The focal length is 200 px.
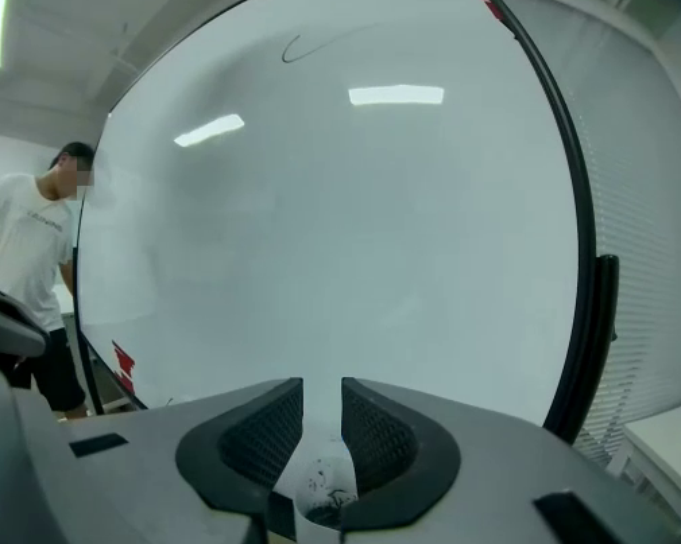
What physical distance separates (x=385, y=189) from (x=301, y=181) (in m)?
0.070

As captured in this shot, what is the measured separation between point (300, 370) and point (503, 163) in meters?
0.234

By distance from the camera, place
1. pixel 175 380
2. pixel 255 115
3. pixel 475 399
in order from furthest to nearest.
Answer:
pixel 175 380
pixel 255 115
pixel 475 399

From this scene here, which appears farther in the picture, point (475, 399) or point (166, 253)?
point (166, 253)

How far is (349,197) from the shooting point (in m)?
0.153

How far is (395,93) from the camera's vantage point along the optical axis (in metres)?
0.143

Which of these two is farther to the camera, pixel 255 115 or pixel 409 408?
pixel 255 115

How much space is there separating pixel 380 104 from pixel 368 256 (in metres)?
0.134

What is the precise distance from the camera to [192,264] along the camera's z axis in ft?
0.649

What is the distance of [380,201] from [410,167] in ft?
0.115

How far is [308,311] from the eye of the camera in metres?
0.160

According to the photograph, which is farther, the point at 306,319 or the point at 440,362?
the point at 306,319

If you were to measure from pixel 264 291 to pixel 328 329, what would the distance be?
6.5 centimetres

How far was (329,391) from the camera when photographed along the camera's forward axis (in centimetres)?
15.5

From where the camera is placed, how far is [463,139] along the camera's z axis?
5.13 inches

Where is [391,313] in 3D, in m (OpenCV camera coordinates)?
(0.037, 0.030, 0.144)

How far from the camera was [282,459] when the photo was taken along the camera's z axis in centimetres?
7.2

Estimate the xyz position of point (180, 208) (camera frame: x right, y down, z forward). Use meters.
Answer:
(-0.199, -0.081, 0.207)

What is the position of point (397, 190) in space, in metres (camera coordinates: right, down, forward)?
(0.042, -0.061, 0.144)

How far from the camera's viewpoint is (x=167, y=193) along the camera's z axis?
217 millimetres

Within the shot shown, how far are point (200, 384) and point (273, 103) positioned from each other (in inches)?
13.14

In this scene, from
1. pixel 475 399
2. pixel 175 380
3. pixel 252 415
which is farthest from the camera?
pixel 175 380

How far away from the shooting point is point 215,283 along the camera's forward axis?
0.187 metres
